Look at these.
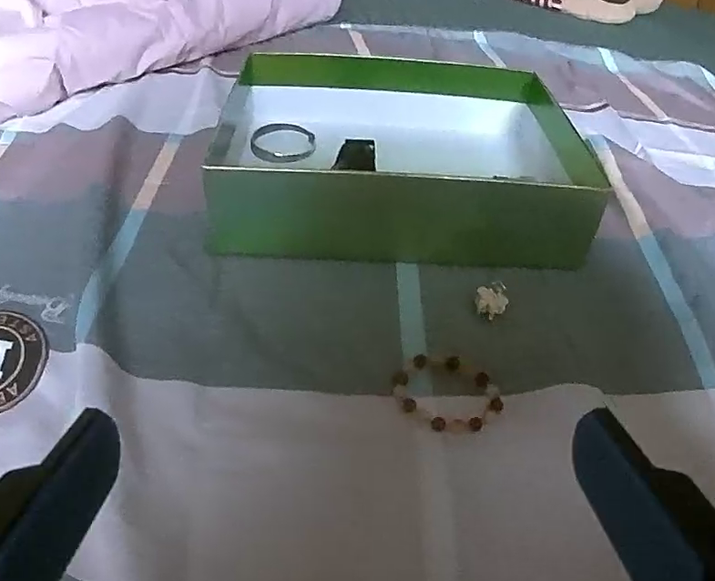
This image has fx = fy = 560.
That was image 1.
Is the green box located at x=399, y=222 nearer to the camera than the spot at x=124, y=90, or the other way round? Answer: the green box located at x=399, y=222
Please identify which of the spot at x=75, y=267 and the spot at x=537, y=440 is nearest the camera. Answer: the spot at x=537, y=440
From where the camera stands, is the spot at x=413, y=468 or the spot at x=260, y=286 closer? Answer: the spot at x=413, y=468
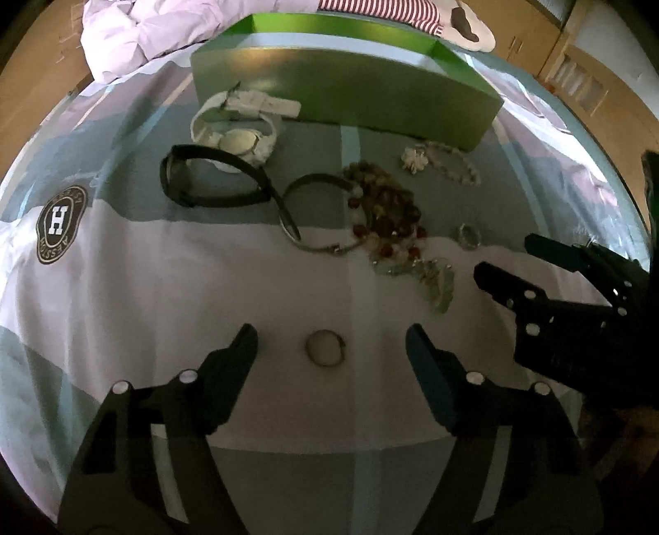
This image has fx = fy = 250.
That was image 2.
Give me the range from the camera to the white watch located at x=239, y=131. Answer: 16.4 centimetres
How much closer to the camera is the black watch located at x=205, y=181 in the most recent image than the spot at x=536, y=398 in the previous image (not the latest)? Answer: 15.3 centimetres
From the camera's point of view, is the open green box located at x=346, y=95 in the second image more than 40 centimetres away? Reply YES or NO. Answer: NO
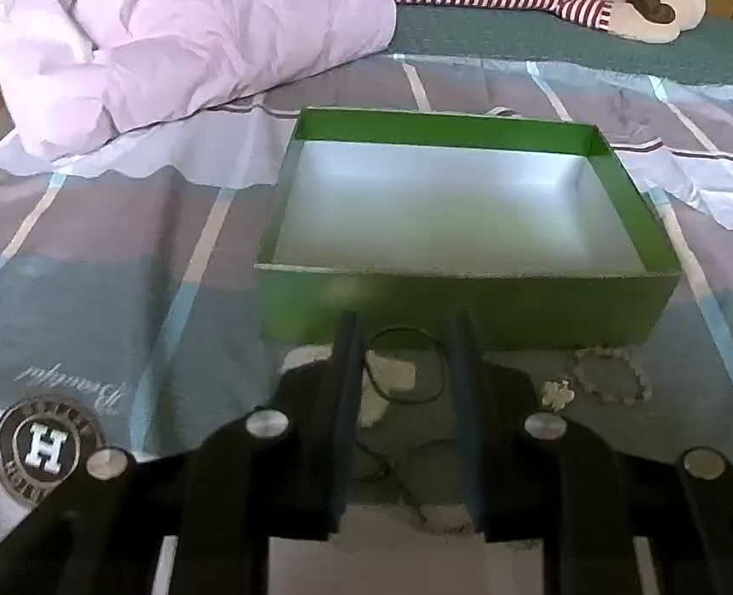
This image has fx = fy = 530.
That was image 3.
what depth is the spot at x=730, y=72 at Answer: 76.9 centimetres
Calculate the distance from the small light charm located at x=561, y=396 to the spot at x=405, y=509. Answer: 12.0 centimetres
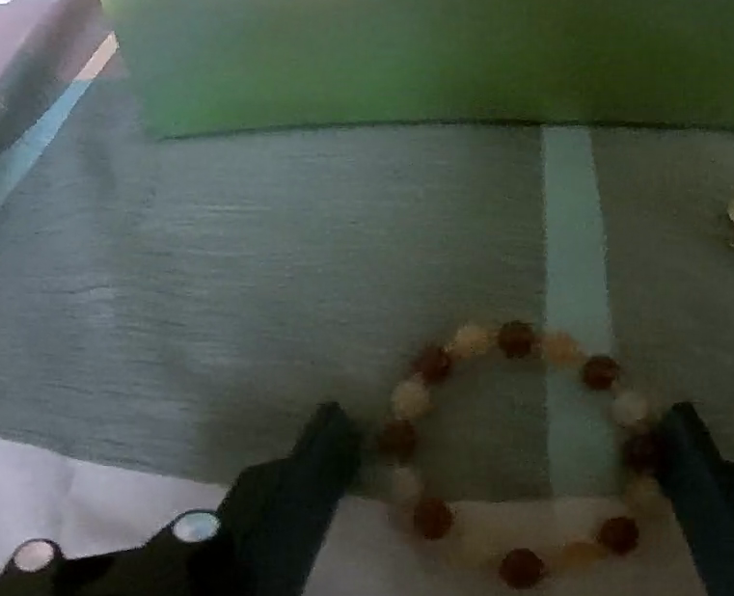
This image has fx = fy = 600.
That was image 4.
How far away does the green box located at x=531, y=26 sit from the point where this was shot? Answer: 13.8 centimetres
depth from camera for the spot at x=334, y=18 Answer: 14.5 centimetres
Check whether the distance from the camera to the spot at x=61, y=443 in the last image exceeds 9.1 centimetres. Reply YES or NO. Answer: YES
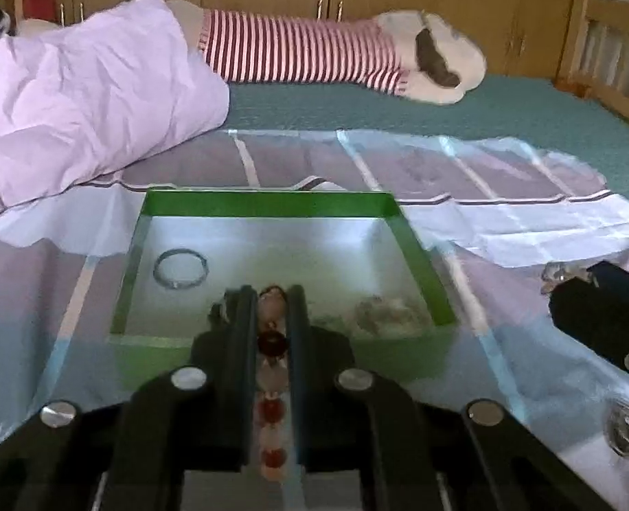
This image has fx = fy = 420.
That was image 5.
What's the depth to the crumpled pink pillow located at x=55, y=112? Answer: 47.7 centimetres
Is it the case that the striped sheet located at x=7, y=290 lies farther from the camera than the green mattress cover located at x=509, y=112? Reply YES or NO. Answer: NO
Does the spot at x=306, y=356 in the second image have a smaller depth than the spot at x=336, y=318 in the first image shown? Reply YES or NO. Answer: YES
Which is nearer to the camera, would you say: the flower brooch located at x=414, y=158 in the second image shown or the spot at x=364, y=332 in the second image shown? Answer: the spot at x=364, y=332 in the second image shown
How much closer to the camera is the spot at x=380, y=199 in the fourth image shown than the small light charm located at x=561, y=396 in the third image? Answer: 15.5 centimetres
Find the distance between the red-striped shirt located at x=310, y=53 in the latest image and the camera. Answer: 94.7 centimetres
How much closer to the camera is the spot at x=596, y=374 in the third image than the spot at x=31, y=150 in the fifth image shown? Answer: 10.5 centimetres
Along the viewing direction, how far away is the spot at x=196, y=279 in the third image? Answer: 38.7 centimetres
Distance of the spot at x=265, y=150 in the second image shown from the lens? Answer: 15.8 centimetres
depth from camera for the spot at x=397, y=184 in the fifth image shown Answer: 63.5 centimetres
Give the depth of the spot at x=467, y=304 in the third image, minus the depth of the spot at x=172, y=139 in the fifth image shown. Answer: -29.8 centimetres
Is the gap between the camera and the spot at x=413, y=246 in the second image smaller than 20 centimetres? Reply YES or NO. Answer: YES
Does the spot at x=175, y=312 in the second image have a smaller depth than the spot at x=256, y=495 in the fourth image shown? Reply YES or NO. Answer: NO
